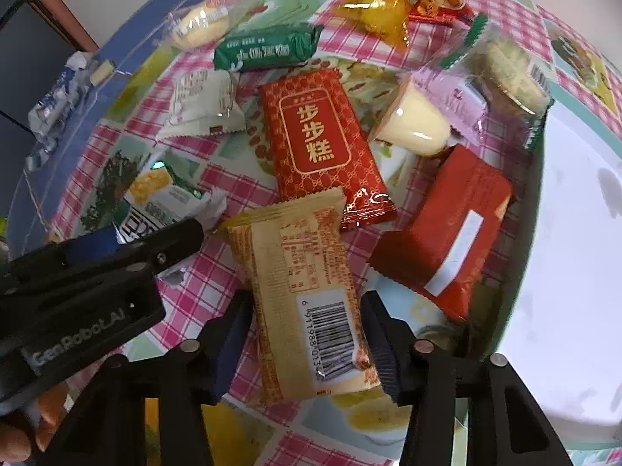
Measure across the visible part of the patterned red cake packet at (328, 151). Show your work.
Real span ≈ 5.4 cm
Edges: (276, 173), (363, 137)
Apparent span = √((363 - 276)² + (173 - 137)²) = 94 px
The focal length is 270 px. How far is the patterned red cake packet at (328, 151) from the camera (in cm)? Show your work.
Distance from the camera = focal length · real span / apparent span = 270 · 5.4 / 94 = 15.5 cm
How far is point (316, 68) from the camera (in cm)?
17.5
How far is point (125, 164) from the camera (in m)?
0.188
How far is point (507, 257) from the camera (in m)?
0.118
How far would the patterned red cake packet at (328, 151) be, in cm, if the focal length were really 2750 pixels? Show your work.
Distance from the camera = focal length · real span / apparent span = 2750 · 5.4 / 94 = 158.0 cm
